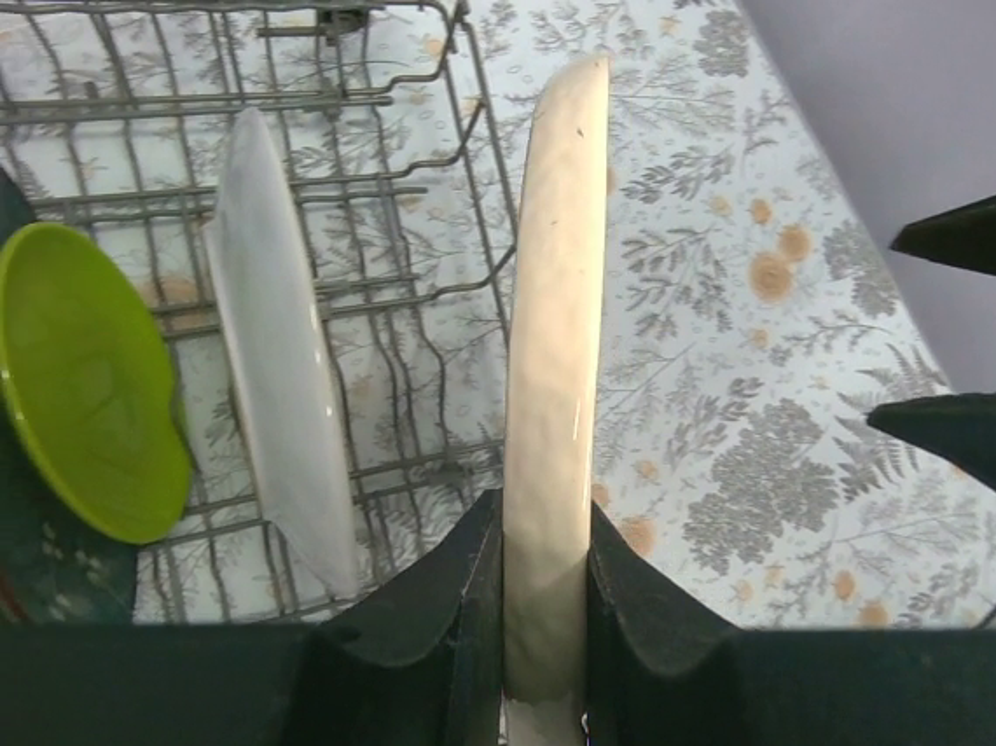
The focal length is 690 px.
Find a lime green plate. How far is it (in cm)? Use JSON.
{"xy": [88, 371], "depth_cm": 31.5}
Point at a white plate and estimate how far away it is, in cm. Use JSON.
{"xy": [254, 240], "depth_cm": 23.1}
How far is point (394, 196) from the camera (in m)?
0.444
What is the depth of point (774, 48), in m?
0.596
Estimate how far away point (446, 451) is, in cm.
43.9
